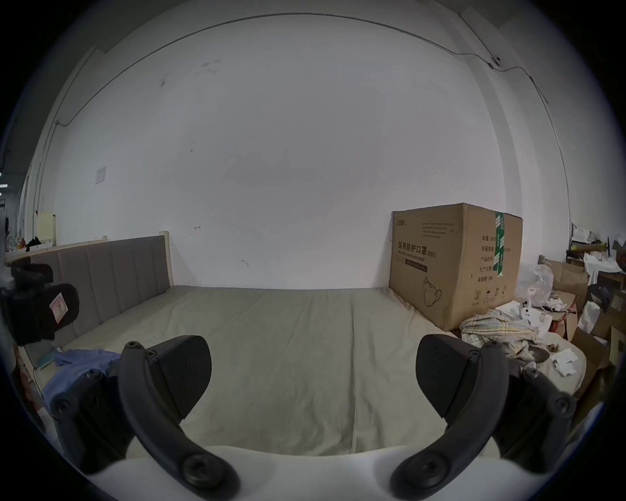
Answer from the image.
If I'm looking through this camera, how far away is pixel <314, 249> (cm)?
Close to 110.0 centimetres.
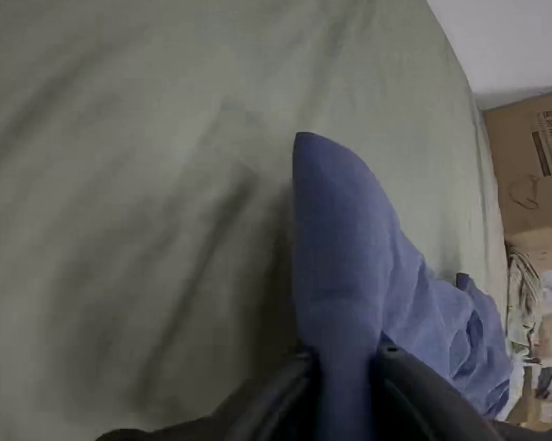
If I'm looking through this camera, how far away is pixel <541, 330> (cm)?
Close to 129.1 centimetres.
